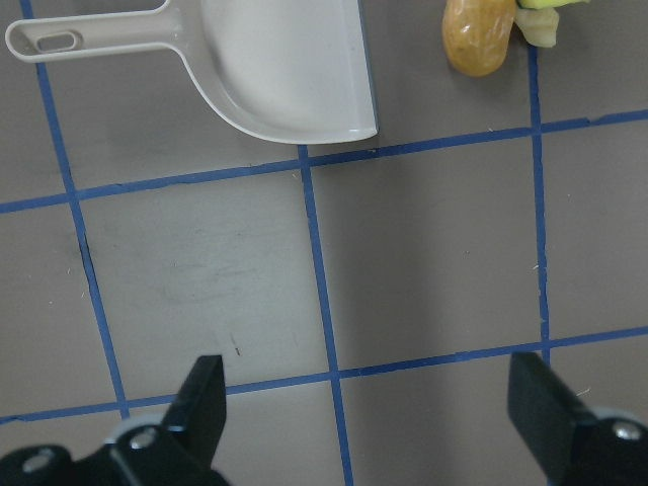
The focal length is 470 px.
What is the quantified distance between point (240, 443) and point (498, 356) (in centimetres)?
30.6

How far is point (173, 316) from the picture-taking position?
0.504 metres

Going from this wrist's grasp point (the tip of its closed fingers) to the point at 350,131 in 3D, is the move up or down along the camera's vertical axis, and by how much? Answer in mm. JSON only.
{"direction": "up", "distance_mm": 147}

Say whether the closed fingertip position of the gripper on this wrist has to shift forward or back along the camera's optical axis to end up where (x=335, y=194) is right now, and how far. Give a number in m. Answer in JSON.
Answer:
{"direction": "forward", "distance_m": 0.325}

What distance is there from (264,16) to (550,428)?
1.425 ft

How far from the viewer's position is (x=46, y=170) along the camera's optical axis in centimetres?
47.0

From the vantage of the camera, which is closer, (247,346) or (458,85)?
(458,85)

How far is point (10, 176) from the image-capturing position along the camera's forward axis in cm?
47.0

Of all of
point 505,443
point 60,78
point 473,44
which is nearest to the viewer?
point 473,44

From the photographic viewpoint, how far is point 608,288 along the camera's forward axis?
0.514m

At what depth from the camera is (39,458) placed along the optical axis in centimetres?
8.9

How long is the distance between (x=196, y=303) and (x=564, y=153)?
41.2 cm

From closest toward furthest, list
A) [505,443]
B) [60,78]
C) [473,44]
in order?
[473,44], [60,78], [505,443]

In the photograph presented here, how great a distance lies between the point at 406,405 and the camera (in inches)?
20.98

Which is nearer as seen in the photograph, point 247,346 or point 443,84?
point 443,84

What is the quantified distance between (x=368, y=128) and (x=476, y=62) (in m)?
0.114

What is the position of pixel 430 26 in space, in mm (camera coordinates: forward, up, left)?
(458, 208, -96)

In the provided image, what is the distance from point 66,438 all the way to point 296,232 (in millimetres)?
350

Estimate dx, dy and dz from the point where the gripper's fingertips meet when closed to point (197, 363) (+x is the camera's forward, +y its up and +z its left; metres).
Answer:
(-0.024, 0.004, 0.050)

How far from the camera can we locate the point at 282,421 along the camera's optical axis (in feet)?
1.745

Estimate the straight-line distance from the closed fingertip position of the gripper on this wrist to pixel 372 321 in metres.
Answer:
0.358

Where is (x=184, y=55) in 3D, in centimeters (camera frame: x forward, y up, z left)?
(39.8, 15.7, 12.4)

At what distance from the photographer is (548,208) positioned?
1.623 ft

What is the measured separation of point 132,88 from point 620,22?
1.578ft

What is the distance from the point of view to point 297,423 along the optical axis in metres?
0.533

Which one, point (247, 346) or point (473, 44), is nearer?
point (473, 44)

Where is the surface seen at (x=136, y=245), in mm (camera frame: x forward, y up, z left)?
(488, -4, 202)
